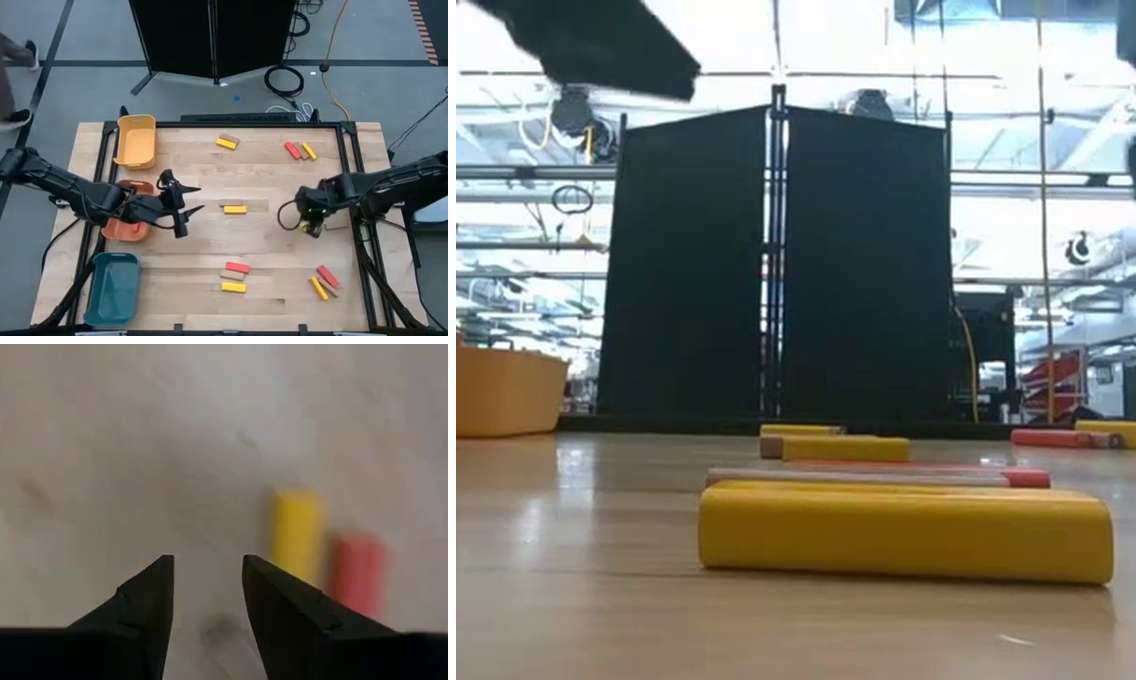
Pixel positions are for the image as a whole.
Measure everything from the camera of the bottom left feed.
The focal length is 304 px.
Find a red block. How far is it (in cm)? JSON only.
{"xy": [360, 574], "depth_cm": 17.9}
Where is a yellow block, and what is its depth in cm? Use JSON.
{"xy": [296, 534], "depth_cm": 17.3}
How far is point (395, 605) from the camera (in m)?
0.188
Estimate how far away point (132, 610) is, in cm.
6.5
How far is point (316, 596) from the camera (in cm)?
7.2
